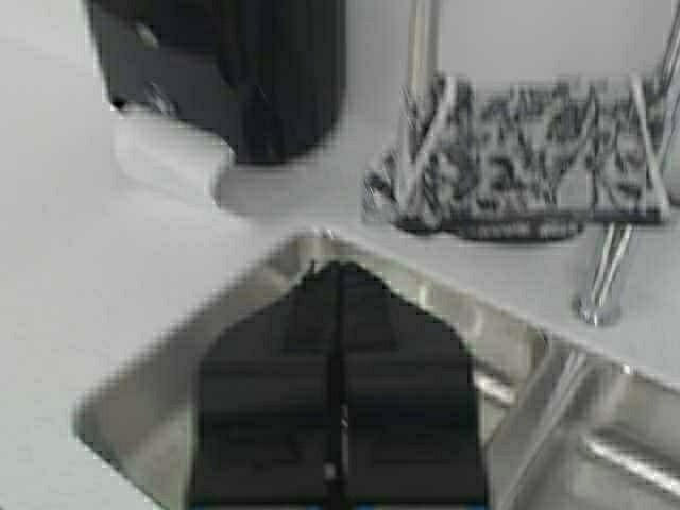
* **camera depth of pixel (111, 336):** 69.7 centimeters
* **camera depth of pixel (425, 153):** 54.0 centimeters
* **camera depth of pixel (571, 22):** 59.2 centimeters
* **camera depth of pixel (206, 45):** 64.5 centimeters
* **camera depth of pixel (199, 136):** 76.9 centimeters
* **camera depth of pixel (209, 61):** 65.6 centimeters
